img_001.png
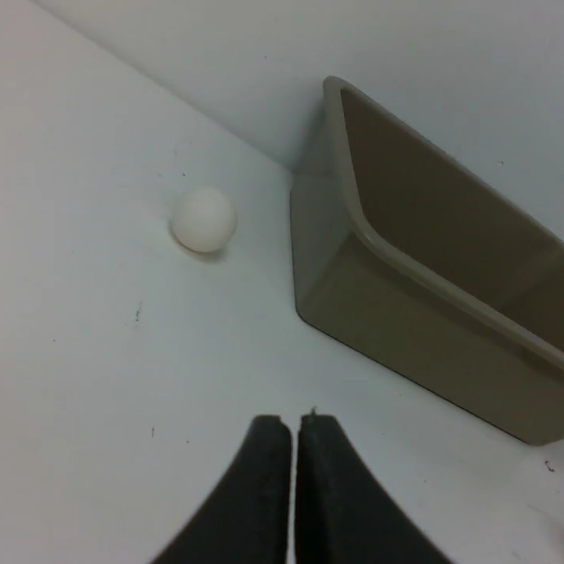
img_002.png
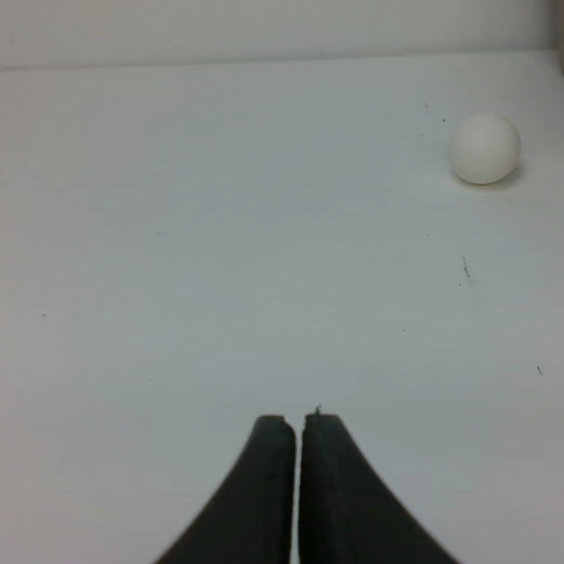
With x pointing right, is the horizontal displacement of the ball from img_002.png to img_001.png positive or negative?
Negative.
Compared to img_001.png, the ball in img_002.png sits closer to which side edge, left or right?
Right.
